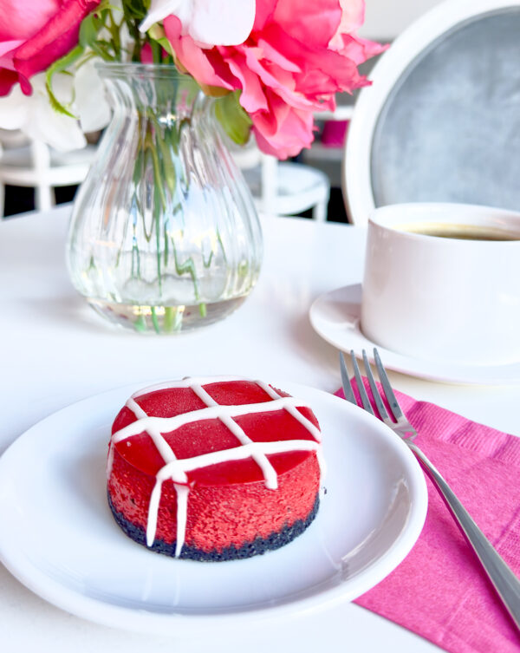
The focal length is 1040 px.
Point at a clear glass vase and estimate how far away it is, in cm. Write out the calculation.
Pixel: (163, 209)
Opposite edges: (152, 66), (171, 331)
Size in the image = √((171 − 152)² + (331 − 66)²) = 266 px
True size ≈ 14.4 cm
Distance from the camera = focal length × true size ÷ size in the image = 1040 × 14.4 ÷ 266 = 56.3 cm
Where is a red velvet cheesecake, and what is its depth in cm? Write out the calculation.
Pixel: (213, 467)
Opposite edges: (107, 471), (319, 466)
Size in the image = √((319 − 107)² + (471 − 466)²) = 212 px
True size ≈ 8.0 cm
Distance from the camera = focal length × true size ÷ size in the image = 1040 × 8.0 ÷ 212 = 39.2 cm
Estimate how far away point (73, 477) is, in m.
0.43
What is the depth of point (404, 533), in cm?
38.5
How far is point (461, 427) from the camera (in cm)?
47.5
